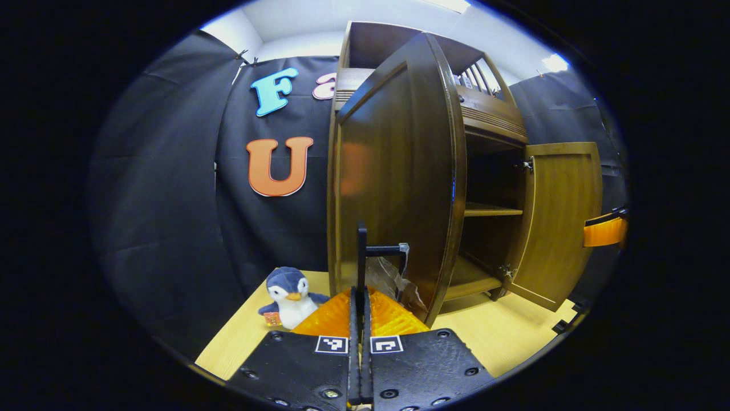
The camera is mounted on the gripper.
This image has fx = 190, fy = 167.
1. The point at (222, 212) or the point at (455, 138), farther from camera?
the point at (222, 212)
2. Is the point at (287, 275) further back in the scene than the point at (256, 258)?
no
3. the point at (266, 127) or the point at (486, 252) nearer to camera
the point at (486, 252)
4. What's the camera's distance to the point at (231, 309)? [centimeters]
59.4 centimeters
5. What distance is there between the point at (455, 138) and the point at (222, 212)? [centimeters]
91.7 centimeters
